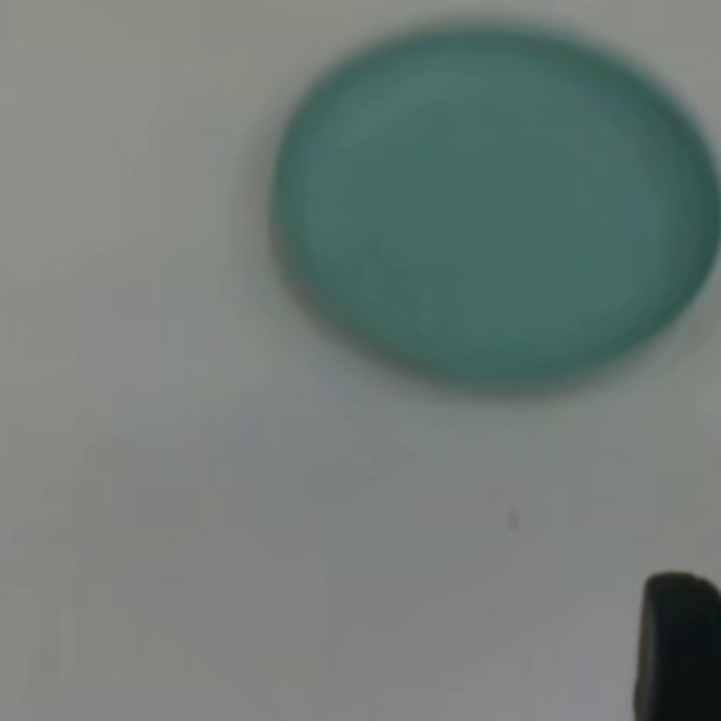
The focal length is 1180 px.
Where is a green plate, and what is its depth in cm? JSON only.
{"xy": [499, 201], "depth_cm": 53.3}
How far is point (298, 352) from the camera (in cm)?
49.2
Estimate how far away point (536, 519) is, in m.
0.467
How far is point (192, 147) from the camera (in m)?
0.536
